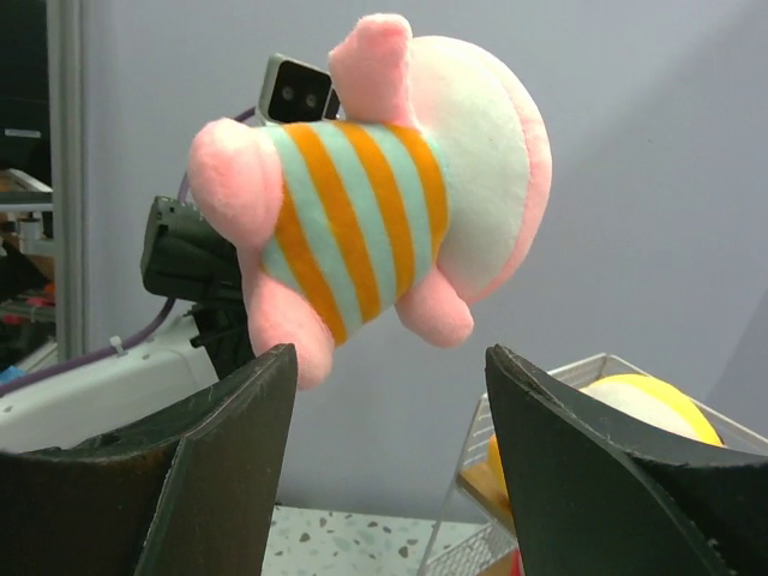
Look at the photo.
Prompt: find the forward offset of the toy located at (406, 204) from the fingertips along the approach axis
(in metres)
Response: Approx. 0.059 m.

